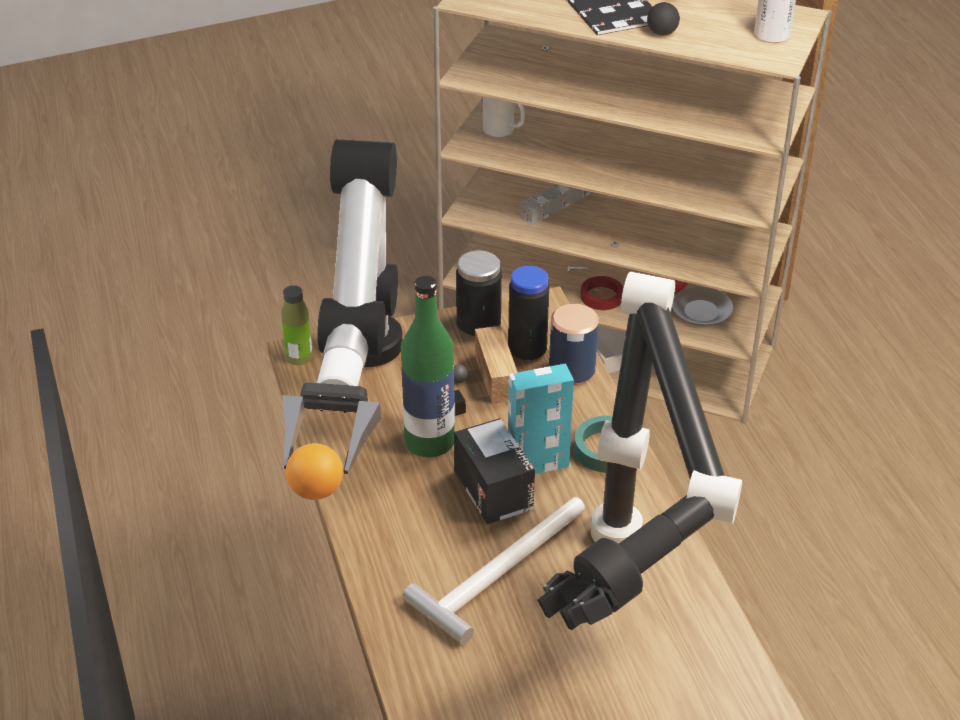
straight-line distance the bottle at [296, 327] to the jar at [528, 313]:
0.4 m
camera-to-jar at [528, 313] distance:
2.4 m
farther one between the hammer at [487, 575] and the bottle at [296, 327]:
the bottle
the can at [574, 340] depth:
2.4 m
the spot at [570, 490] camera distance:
2.3 m
